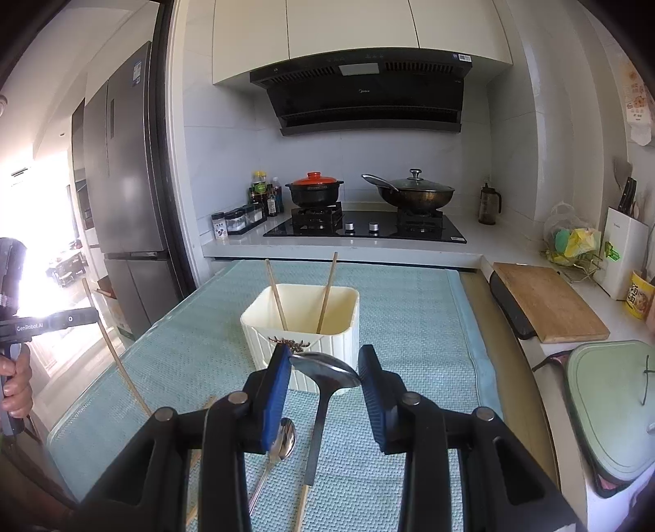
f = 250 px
more distant: the spot at pixel <331, 81> or the spot at pixel <433, 176> = The spot at pixel <433, 176>.
closest to lens, the spot at pixel <447, 271> or the spot at pixel <230, 137> = The spot at pixel <447, 271>.
d(the spot at pixel <447, 271>, the spot at pixel <369, 472>) = 23.5 inches.
the spot at pixel <223, 201> z-depth = 40.7 inches.
spatial distance the spot at pixel <230, 137> to the spot at pixel <331, 81> = 21.1 inches.
sensor-to-spot at pixel <369, 472> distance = 9.5 inches.
depth at the spot at pixel <341, 263> = 30.7 inches.
